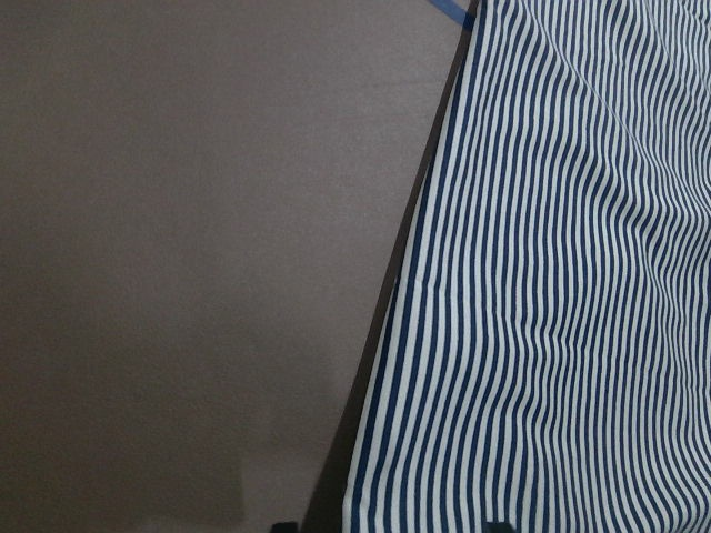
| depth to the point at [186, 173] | 17.9 centimetres |
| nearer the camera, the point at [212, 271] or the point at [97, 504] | The point at [97, 504] |
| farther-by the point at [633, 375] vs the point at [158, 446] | 10.6 centimetres |
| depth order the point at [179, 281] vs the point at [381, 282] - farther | The point at [381, 282] |
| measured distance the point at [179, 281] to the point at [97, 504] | 7.1 centimetres |
